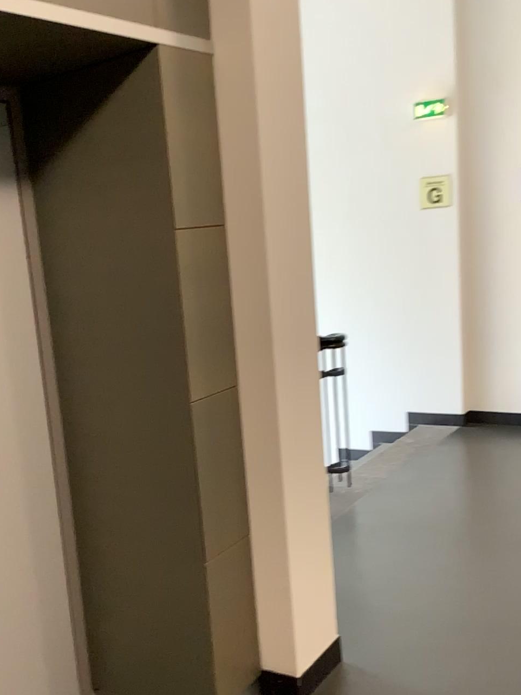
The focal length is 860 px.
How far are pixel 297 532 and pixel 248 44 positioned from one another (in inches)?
59.9

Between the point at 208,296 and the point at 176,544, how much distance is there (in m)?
0.77

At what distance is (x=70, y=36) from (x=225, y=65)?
1.69ft

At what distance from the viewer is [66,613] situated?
2.78 meters

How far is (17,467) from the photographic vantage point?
8.48 feet

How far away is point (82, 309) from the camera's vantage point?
2658mm

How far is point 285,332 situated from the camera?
276 cm

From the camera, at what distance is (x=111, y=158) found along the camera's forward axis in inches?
99.4

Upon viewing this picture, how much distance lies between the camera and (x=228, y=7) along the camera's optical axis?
253 cm

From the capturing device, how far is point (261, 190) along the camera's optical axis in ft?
8.67

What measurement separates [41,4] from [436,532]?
10.3 feet

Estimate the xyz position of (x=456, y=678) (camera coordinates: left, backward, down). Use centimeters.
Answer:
(-67, -291, 113)

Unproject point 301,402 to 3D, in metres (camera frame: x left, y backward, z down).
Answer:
(-0.13, -2.80, 0.18)

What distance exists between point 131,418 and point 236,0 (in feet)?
4.14

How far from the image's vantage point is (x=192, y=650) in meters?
2.67

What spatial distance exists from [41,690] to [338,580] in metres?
1.49

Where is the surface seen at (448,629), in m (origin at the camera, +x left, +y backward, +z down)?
(-0.71, -3.25, 1.07)

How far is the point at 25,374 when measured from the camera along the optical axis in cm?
262
